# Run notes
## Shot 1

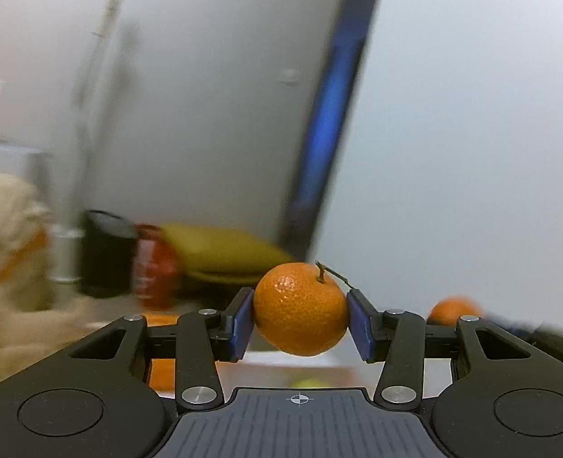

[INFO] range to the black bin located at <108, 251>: 1.46 metres
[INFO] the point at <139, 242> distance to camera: 1.54 metres
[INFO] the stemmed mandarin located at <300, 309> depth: 0.13 metres
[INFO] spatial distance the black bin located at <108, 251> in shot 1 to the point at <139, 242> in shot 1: 0.16 metres
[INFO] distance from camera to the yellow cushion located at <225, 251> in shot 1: 1.57 metres
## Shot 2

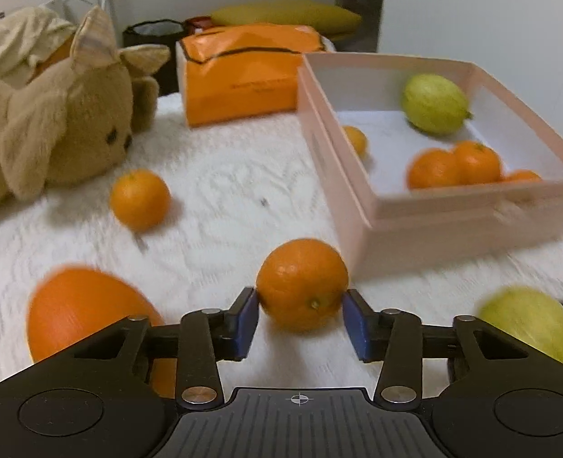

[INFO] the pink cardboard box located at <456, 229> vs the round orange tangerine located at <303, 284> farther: the pink cardboard box
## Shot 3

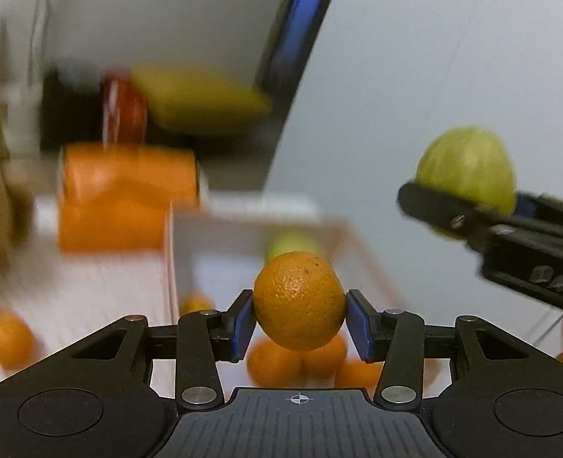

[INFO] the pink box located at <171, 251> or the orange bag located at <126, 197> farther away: the orange bag
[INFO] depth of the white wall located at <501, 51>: 0.41 metres
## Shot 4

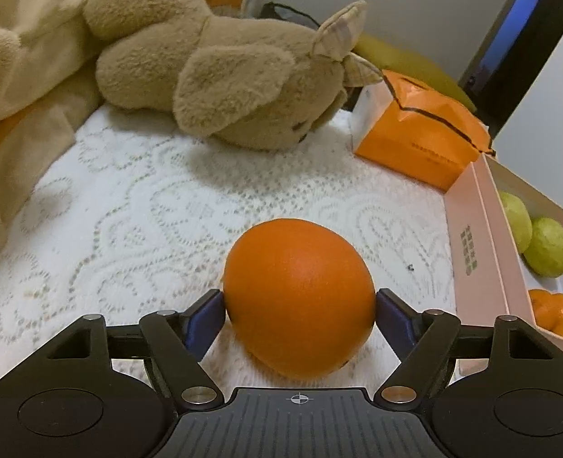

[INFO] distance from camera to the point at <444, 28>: 1.43 metres
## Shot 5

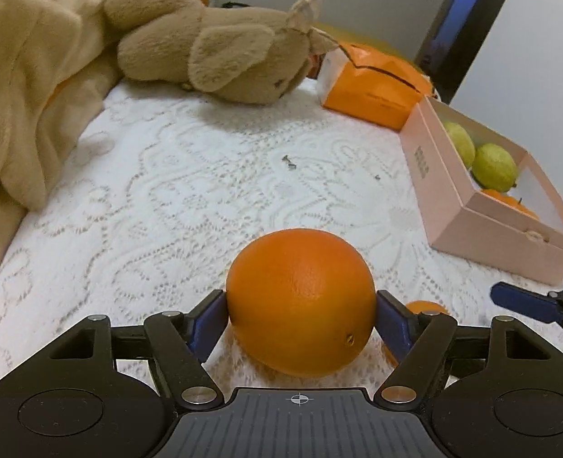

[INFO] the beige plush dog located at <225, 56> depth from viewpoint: 0.26 metres
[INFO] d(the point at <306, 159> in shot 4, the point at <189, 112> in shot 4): 0.12 metres
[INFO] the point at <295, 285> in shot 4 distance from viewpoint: 0.12 metres
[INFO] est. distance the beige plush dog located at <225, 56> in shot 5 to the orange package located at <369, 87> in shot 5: 0.19 metres
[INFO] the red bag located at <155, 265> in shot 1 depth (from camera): 1.53 metres
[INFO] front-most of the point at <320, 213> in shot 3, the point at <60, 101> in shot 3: the point at <320, 213> in shot 3
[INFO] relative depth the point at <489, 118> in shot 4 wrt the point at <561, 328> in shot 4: 2.09 metres
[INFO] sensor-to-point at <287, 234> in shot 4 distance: 0.14 metres
